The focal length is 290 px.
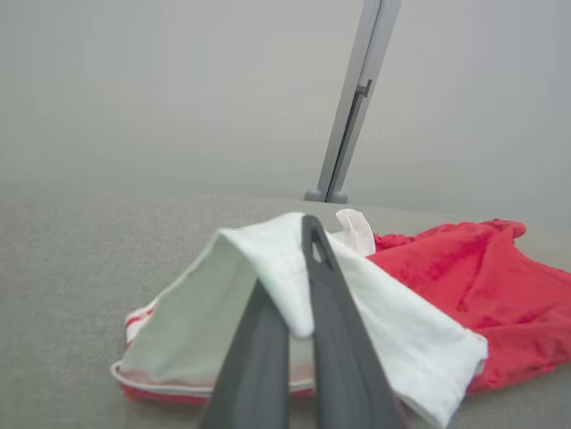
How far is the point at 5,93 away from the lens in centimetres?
52.8

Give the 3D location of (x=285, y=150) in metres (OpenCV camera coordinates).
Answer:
(0.000, -0.141, 0.642)

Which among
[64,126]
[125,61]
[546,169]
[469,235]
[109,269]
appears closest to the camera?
[109,269]

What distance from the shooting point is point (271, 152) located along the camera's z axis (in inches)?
25.23

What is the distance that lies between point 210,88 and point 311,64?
0.198 m

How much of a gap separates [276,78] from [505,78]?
508 millimetres

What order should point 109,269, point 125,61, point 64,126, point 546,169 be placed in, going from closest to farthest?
1. point 109,269
2. point 125,61
3. point 64,126
4. point 546,169

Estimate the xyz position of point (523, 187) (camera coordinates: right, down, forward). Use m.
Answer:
(0.674, -0.076, 0.759)

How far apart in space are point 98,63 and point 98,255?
1.437ft

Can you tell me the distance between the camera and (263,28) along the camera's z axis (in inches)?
20.08

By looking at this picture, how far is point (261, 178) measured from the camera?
673mm

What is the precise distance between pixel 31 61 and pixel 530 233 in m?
0.897

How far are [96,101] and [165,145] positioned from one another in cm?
14.0

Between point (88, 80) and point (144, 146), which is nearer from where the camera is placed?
point (88, 80)

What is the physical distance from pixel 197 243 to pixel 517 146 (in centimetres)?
81.6

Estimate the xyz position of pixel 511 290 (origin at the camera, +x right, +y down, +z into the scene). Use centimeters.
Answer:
(23.4, 7.9, 28.1)

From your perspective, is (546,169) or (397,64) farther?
(546,169)

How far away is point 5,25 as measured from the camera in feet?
1.548

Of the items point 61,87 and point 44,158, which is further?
point 44,158

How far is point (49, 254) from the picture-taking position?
0.245 m

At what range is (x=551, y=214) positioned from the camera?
2.704ft

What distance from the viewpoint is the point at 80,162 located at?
2.013 ft

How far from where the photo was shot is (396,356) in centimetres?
11.7
